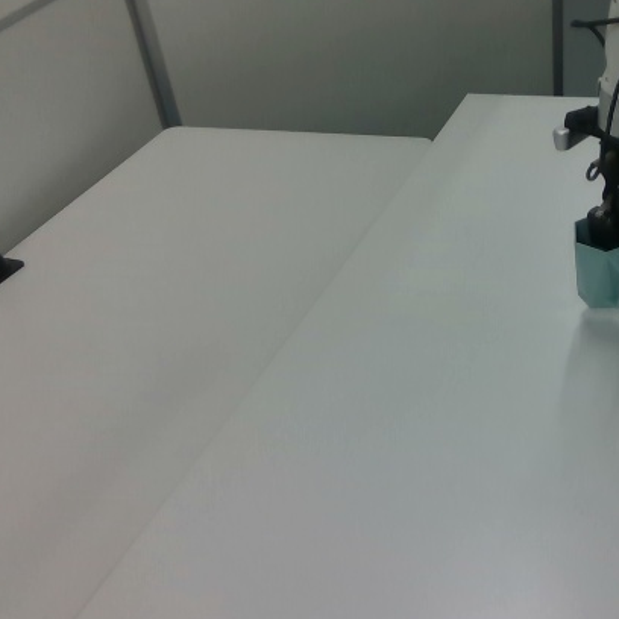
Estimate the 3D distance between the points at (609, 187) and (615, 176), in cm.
2.0
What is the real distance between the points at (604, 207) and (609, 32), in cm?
20.6
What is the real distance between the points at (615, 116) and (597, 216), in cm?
12.9
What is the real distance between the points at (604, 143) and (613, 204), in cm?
8.0
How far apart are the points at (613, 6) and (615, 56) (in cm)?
5.2
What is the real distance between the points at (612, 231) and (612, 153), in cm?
10.1
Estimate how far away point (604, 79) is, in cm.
106.3
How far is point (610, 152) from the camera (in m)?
1.103
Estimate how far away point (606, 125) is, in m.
1.081
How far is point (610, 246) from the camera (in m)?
1.203
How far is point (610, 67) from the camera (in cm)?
104.3
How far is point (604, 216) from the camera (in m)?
1.124
